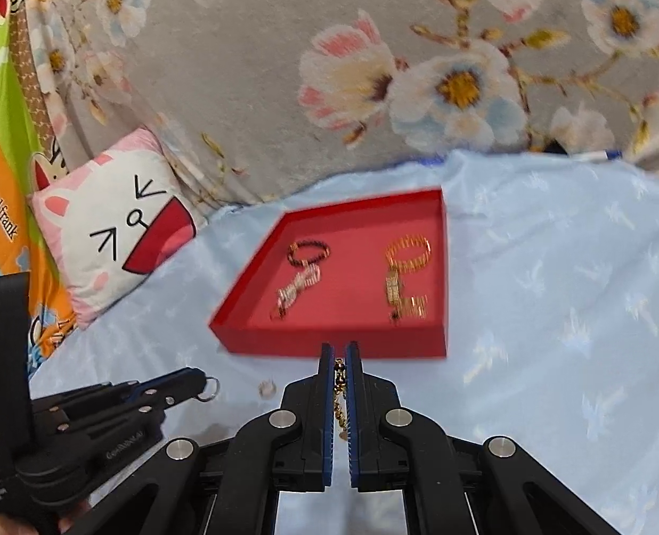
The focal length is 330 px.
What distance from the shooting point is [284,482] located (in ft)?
0.213

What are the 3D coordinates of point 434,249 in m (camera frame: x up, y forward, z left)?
(0.022, 0.387, -0.128)

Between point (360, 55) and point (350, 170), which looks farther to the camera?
point (350, 170)

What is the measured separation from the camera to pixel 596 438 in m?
0.152

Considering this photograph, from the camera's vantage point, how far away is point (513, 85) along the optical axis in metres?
0.388

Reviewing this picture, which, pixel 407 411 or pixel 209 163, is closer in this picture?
pixel 407 411

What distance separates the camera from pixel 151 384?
18.0 centimetres

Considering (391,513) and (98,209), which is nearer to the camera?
(391,513)

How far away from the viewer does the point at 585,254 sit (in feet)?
0.946

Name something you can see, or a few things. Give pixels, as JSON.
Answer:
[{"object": "tray", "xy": [333, 340]}, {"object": "gold chain", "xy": [339, 394]}]

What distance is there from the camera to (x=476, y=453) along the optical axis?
6.7cm

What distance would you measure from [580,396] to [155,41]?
786mm

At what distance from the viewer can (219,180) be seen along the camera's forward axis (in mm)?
687

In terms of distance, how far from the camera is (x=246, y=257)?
52.2 centimetres

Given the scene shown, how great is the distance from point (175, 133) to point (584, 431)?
2.654 ft

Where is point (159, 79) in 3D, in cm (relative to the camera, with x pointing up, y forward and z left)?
(37.6, 51.5, 34.3)

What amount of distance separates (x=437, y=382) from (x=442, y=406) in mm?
25

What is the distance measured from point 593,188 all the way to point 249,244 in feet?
1.776
